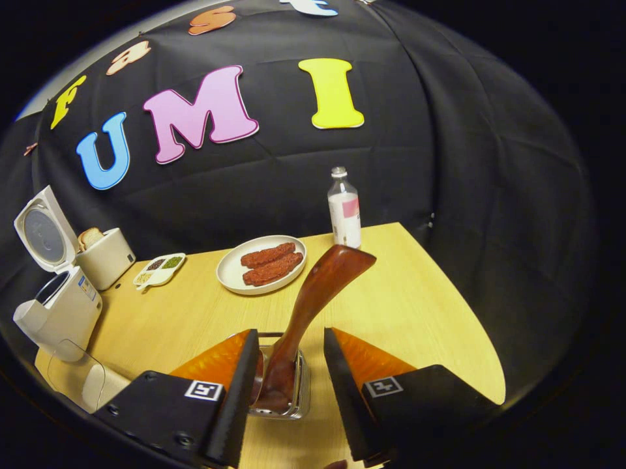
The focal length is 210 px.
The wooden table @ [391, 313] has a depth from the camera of 27 centimeters.
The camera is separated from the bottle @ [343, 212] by 39 centimeters.
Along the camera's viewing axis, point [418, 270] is 34 centimeters out.
